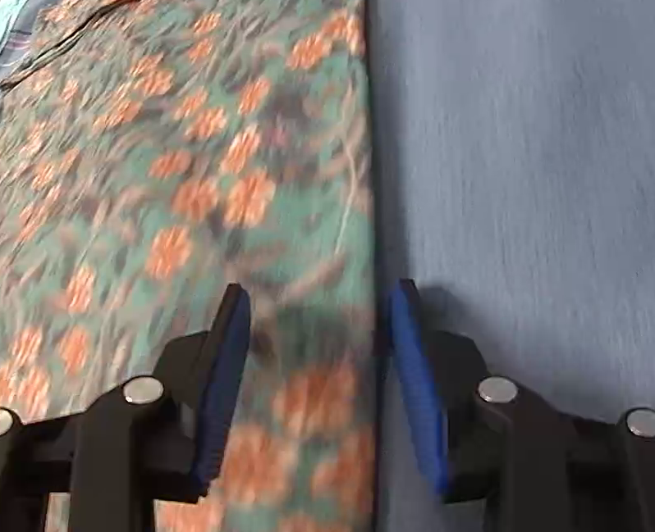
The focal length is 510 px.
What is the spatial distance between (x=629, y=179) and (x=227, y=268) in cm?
11.3

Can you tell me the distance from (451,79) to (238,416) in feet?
0.384

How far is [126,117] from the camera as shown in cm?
22.9

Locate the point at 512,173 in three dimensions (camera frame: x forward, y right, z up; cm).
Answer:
(12.4, 4.8, 2.3)

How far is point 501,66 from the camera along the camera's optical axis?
14.0 centimetres

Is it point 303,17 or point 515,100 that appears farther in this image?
point 303,17

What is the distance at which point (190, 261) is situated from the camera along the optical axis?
0.515 feet

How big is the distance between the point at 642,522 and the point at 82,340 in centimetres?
17.2

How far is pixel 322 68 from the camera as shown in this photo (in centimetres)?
17.3

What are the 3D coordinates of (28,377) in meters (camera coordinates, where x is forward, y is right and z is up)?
(0.176, -0.119, -0.051)

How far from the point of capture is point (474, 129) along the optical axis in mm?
136

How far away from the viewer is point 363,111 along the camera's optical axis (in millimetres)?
154

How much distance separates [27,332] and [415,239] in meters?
0.164

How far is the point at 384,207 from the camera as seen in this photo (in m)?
0.141

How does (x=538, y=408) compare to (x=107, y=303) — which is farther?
(x=107, y=303)

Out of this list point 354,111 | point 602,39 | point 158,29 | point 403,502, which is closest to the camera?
point 403,502

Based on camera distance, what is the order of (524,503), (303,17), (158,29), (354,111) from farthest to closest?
(158,29), (303,17), (354,111), (524,503)

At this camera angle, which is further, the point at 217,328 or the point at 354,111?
the point at 354,111

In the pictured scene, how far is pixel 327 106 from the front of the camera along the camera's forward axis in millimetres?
163

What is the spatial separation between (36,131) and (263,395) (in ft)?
0.979

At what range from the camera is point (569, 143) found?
0.119 m

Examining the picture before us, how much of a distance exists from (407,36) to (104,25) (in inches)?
11.36

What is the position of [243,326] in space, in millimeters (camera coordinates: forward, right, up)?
(113, -19, -14)
